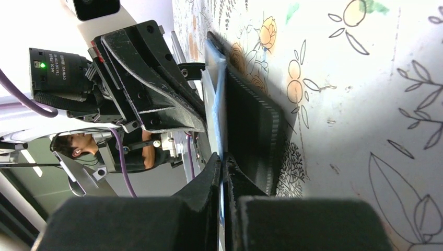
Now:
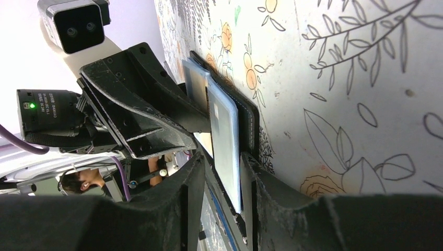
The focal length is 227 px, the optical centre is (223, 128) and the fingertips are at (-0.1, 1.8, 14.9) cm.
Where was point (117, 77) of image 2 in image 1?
[135, 49]
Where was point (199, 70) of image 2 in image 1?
[215, 55]
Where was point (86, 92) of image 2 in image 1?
[96, 62]
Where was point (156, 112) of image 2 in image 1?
[171, 90]
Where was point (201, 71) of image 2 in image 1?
[216, 57]
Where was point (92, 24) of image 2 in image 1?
out of view
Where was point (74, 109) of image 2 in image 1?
[83, 74]
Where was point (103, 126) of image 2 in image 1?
[109, 96]
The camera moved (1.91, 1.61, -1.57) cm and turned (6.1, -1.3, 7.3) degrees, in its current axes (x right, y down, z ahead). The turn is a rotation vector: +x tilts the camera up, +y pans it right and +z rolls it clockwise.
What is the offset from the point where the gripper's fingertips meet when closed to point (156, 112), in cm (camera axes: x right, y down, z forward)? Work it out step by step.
Same point in image 1: (171, 90)
Lens distortion: small
Without the rotation = (171, 90) rotated by (-6.1, 1.3, -7.3) degrees = (174, 121)
Parallax in x = 174 - 156 = 18 px
Pixels from centre = 174 - 223 = -49 px
Depth = (focal length * move right - pixels from centre * move ahead) / parallax = (227 * 1.91 - (-49) * (-1.57)) / 18 = (433.57 - 76.93) / 18 = 356.64 / 18 = 19.8 cm
Right of the camera = (x - centre x) * depth / focal length = (156 - 223) * 19.8 / 227 = -5.8 cm
Down from the camera = (y - centre y) * depth / focal length = (112 - 128) * 19.8 / 227 = -1.4 cm
From the fingertips = (right, down, depth) - fingertips = (-5.8, -1.4, 19.8) - (-0.1, 1.8, 14.9) = (-5.7, -3.2, 4.9) cm
Between the fingers? no
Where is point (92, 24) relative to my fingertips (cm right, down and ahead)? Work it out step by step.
Same point in image 1: out of view, so can't triangulate
Depth: about 21.4 cm
Right of the camera: about -12.6 cm
Down from the camera: about -9.9 cm
From the fingertips = (right, down, depth) - fingertips = (-12.6, -9.9, 21.4) - (-0.1, 1.8, 14.9) = (-12.5, -11.7, 6.5) cm
Between the fingers? no
